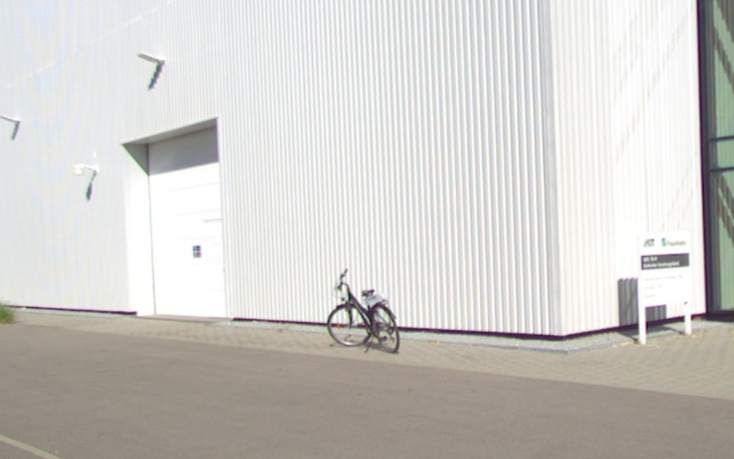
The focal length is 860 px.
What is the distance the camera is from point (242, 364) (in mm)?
12470

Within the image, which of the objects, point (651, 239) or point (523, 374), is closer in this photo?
point (523, 374)

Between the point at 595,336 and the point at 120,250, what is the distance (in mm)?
14724

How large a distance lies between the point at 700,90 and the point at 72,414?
35.0ft

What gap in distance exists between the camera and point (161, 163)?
74.8 feet

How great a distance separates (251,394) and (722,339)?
21.8ft

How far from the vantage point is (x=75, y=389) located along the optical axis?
11149 millimetres

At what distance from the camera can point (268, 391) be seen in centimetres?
984

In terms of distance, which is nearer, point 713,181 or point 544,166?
point 544,166

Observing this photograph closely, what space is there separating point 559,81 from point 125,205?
14398 mm

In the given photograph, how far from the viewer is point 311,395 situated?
9.27 m

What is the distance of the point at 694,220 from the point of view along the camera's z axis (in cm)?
1371

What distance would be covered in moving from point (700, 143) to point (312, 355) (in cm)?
725

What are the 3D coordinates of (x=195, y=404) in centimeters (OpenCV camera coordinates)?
(-179, 181, 928)

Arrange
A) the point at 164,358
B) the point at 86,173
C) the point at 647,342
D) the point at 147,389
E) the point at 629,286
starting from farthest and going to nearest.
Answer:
1. the point at 86,173
2. the point at 164,358
3. the point at 629,286
4. the point at 647,342
5. the point at 147,389

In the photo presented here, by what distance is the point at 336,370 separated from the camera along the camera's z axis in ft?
36.5

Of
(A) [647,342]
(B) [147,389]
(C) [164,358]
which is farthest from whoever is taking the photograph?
(C) [164,358]

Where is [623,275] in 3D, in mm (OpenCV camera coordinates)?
(3830, 667, 12406)

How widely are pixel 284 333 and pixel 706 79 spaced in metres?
8.66

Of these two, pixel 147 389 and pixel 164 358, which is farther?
pixel 164 358

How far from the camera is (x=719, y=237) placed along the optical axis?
14.0 m

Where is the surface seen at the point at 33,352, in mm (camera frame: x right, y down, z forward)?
(-6001, 2200, 16281)

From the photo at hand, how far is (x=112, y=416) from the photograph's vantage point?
9.07 metres
